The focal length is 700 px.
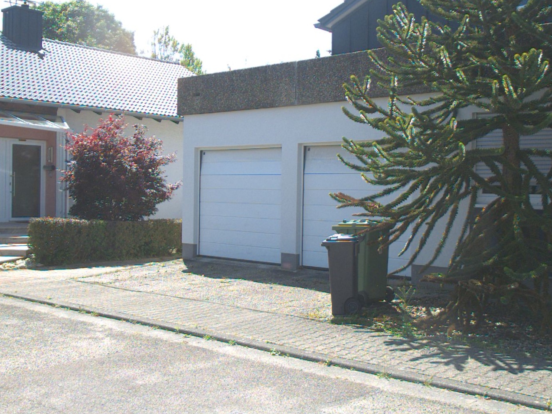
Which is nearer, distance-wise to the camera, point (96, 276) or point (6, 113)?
point (96, 276)

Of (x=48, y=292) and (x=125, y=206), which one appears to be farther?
(x=125, y=206)

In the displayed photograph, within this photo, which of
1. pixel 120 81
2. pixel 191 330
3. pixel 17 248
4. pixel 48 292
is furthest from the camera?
pixel 120 81

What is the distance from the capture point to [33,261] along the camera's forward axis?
14.3 metres

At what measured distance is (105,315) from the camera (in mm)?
8880

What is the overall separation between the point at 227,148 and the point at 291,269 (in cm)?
280

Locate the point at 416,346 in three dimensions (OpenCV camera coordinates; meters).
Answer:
(1.41, 1.34, 7.11)

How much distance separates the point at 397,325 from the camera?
27.2 feet

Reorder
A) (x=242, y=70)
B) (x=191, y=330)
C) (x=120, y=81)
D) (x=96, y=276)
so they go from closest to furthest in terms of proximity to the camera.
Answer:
1. (x=191, y=330)
2. (x=96, y=276)
3. (x=242, y=70)
4. (x=120, y=81)

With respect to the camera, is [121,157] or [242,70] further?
[121,157]

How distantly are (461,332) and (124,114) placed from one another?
11.8m

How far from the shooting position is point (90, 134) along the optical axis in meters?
19.7

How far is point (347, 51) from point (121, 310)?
23.9ft

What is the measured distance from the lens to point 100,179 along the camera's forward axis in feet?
54.0

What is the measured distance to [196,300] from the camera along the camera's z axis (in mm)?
9721

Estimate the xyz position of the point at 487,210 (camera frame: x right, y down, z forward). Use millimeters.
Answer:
(2670, 41, 8958)

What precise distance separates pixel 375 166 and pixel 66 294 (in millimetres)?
4890

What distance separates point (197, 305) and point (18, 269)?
5826mm

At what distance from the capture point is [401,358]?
6569mm

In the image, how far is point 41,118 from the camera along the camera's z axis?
17517 millimetres

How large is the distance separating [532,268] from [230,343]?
3301 millimetres

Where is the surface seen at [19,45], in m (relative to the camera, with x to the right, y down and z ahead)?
(-8.26, -4.97, 22.24)

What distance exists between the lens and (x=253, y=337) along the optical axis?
7344 millimetres
